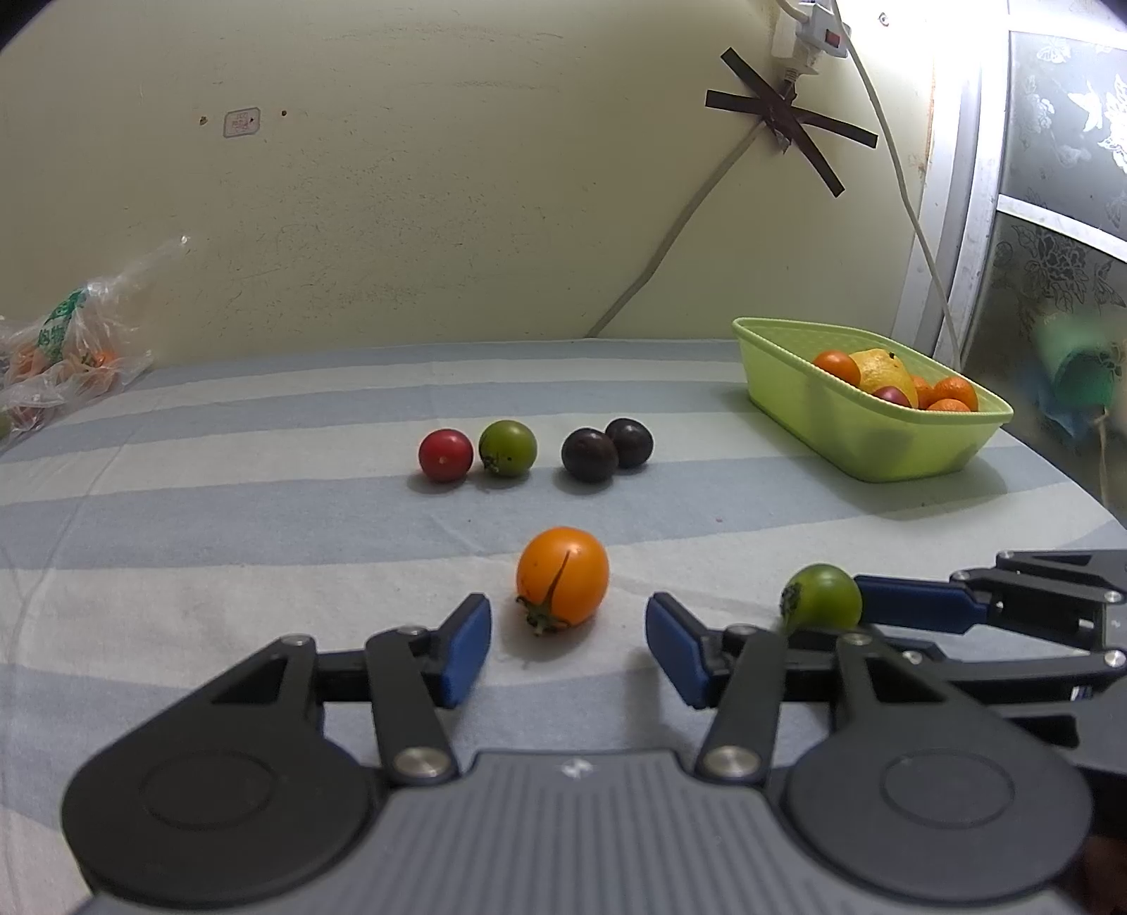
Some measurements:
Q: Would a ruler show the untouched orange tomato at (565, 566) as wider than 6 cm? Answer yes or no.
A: No.
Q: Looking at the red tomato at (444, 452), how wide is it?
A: 2.6 cm.
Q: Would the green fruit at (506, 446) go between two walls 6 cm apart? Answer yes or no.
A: Yes.
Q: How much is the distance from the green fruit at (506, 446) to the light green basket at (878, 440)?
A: 19.5 cm.
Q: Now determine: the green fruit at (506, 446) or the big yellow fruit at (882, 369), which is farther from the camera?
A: The big yellow fruit.
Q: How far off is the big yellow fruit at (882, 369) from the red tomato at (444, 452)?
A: 25.8 cm.
